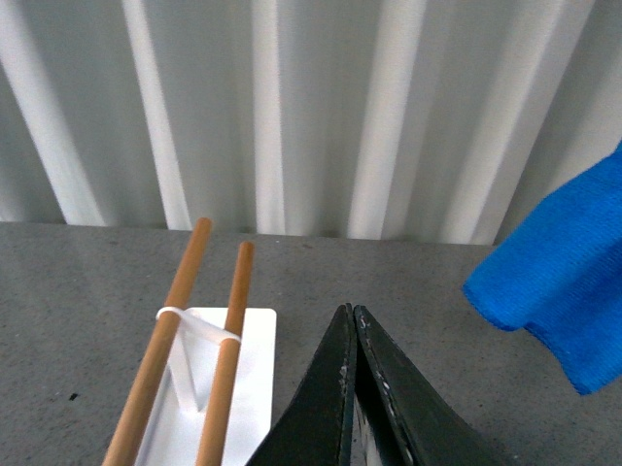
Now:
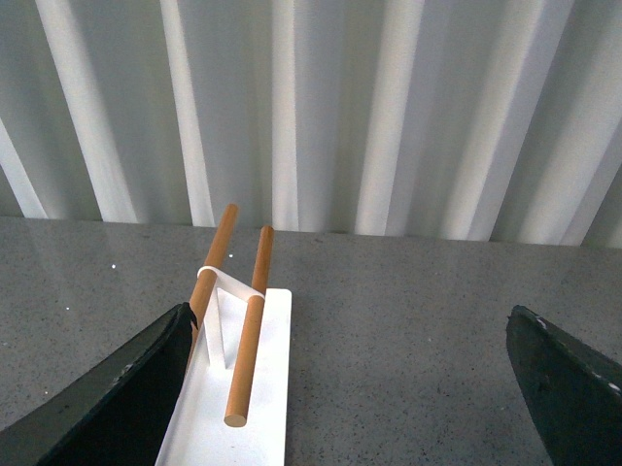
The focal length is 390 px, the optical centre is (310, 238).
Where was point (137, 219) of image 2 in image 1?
[104, 222]
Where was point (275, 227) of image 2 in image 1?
[259, 231]
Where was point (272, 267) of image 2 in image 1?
[254, 283]
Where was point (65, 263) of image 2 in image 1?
[19, 277]
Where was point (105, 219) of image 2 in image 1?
[68, 222]
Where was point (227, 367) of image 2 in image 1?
[200, 410]
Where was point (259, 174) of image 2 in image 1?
[241, 171]
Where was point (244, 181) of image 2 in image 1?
[224, 179]
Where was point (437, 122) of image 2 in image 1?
[441, 115]
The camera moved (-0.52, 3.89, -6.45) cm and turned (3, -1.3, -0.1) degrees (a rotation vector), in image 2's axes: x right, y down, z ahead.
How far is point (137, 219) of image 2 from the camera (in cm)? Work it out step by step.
Match in image 1: (104, 222)
Lens distortion: small
Without the rotation = (104, 222) rotated by (-3, 1.3, 0.1) degrees = (115, 242)
Shift in y = 242 - 219 = 23 px
Pixels from centre = 242 - 238 = 4 px
Depth = (focal length * move down - pixels from centre * move ahead) / shift = (390 * 3.89 - 4 * (-6.45)) / 23 = (1517.1 - (-25.8)) / 23 = 1542.9 / 23 = 67.1 cm
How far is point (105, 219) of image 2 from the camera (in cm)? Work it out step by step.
Match in image 1: (68, 222)
Lens distortion: small
Without the rotation = (68, 222) rotated by (-3, 1.3, 0.1) degrees = (80, 242)
Shift in x = 80 - 105 = -25 px
Pixels from centre = 80 - 310 = -230 px
Depth = (focal length * move right - pixels from centre * move ahead) / shift = (390 * (-0.52) - (-230) * (-6.45)) / (-25) = (-202.8 - 1483.5) / (-25) = -1686.3 / (-25) = 67.5 cm
